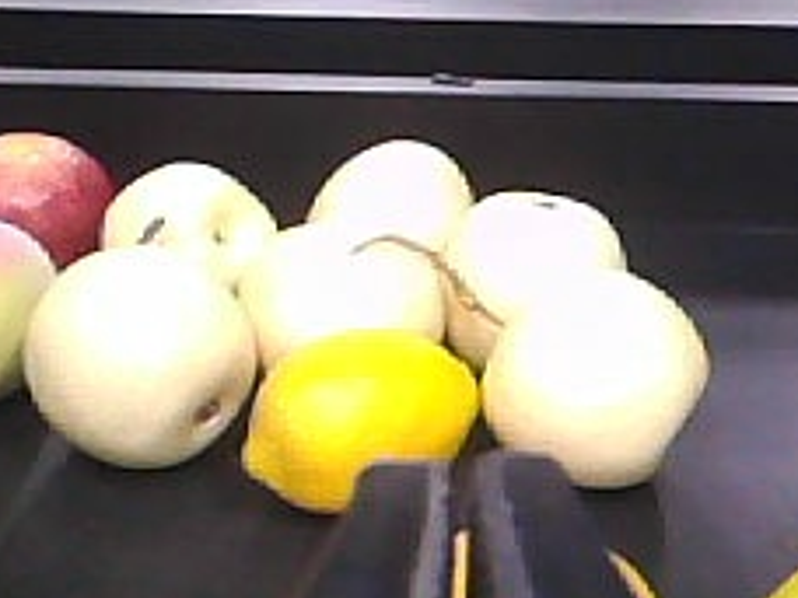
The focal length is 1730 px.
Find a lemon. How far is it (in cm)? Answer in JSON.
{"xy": [376, 393], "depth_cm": 60.8}
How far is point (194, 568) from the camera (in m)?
0.598
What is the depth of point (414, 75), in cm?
95.7
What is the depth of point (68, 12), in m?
0.946
